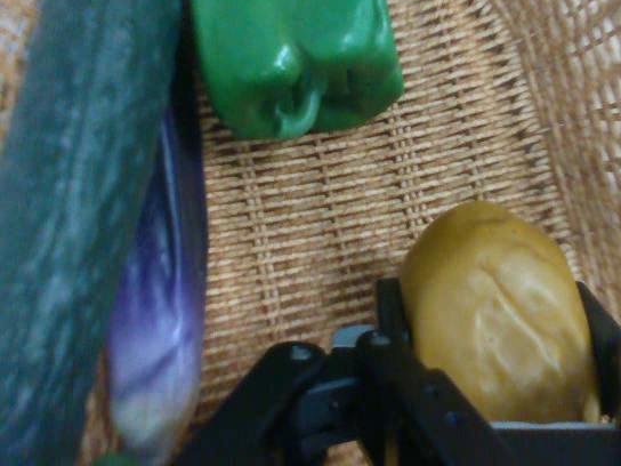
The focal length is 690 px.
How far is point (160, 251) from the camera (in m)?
0.220
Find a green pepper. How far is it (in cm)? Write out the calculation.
Position in the image: (290, 21)
Edges: (194, 36), (385, 5)
Apparent size = √((385 - 194)² + (36 - 5)²) = 193 px
True size ≈ 5.8 cm
Distance = focal length × true size / apparent size = 690 × 5.8 / 193 = 20.7 cm
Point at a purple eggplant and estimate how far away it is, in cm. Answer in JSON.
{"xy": [161, 330], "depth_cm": 21.5}
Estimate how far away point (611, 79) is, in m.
0.248
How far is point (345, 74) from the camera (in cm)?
21.5
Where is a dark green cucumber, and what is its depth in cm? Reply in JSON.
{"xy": [80, 169], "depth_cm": 17.9}
